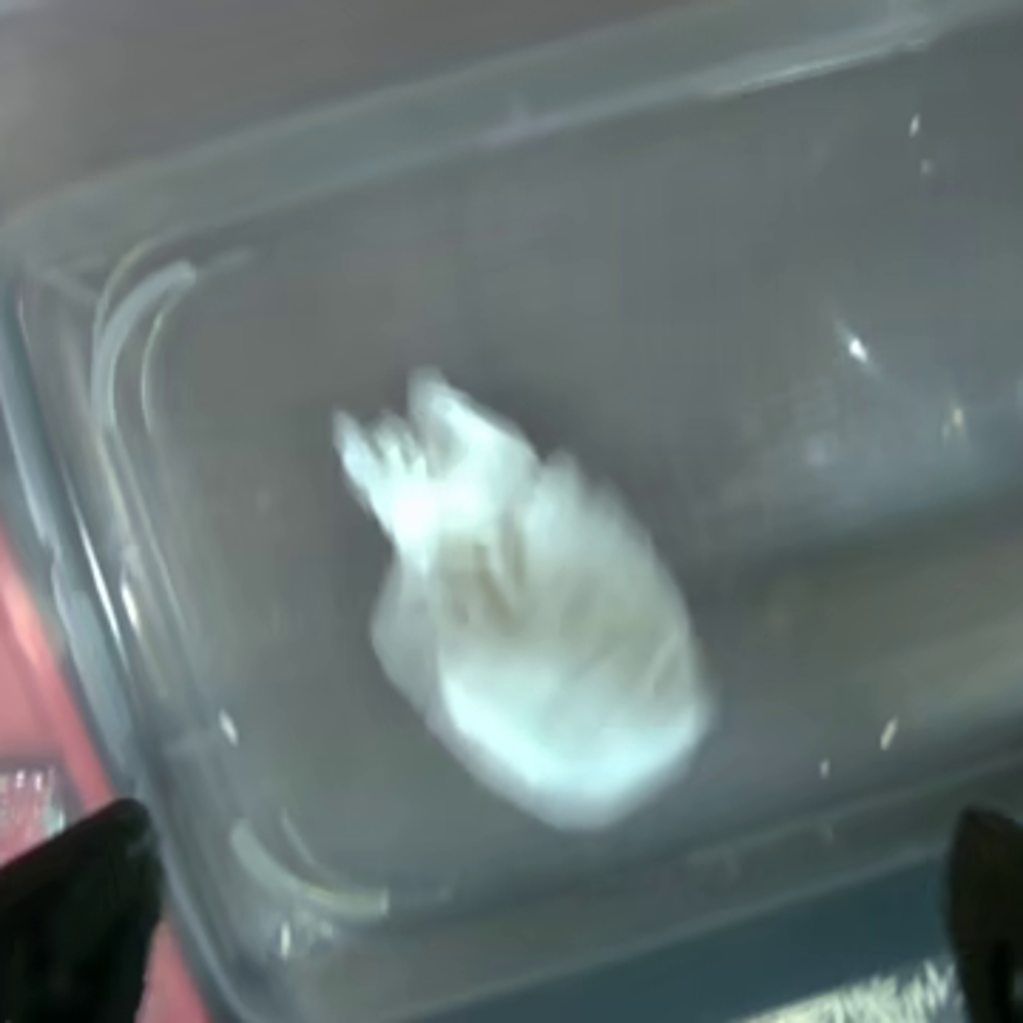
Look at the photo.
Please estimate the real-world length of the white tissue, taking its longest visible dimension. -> 4.0 in.
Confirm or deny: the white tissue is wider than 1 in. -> Yes.
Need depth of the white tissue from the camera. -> 7.8 in.
